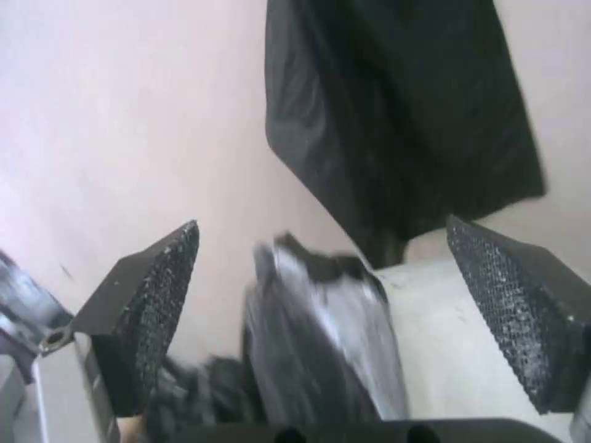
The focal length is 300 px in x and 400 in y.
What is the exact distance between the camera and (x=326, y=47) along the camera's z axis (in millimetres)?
287

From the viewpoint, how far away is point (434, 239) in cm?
43.5

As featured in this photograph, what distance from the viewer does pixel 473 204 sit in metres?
0.386

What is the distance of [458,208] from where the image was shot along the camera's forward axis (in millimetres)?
396

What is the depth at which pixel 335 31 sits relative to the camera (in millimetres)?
285

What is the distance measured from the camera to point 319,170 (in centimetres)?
32.8
